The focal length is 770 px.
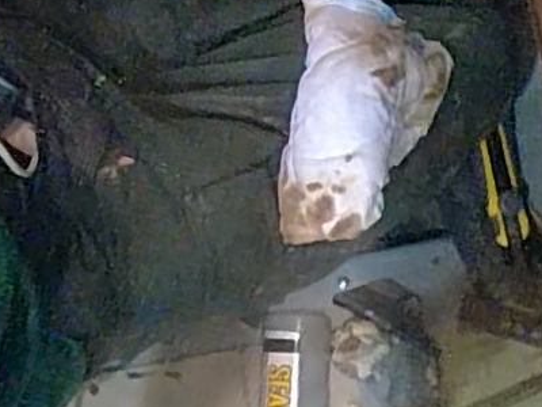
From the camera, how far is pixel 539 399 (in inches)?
23.86

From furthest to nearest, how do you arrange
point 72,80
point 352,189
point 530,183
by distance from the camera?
point 530,183 > point 72,80 > point 352,189

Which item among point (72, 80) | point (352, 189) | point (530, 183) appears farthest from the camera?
point (530, 183)

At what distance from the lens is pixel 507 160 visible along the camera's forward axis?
0.597 metres

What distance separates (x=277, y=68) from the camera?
541 millimetres

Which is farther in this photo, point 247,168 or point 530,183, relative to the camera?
point 530,183

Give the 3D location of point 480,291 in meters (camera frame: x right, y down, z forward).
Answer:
(0.170, 0.071, 0.624)

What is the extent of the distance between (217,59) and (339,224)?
6.75 inches

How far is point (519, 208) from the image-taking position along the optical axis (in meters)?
0.609

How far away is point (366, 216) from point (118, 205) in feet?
0.513

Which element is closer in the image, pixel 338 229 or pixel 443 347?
pixel 338 229

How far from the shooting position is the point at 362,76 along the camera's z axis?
483 millimetres

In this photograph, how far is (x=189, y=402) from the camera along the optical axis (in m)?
0.644

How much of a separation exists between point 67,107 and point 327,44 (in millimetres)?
173

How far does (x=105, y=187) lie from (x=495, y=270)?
0.317 m

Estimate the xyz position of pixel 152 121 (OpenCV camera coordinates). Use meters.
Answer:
(-0.079, -0.055, 0.523)

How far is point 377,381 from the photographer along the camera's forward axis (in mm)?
628

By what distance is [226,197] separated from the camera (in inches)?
19.88

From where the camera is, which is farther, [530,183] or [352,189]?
[530,183]

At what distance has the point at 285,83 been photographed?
0.533 meters

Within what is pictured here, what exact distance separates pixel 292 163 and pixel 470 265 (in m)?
0.214

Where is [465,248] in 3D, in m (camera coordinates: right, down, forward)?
(0.158, 0.037, 0.623)

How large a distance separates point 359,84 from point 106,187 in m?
0.173
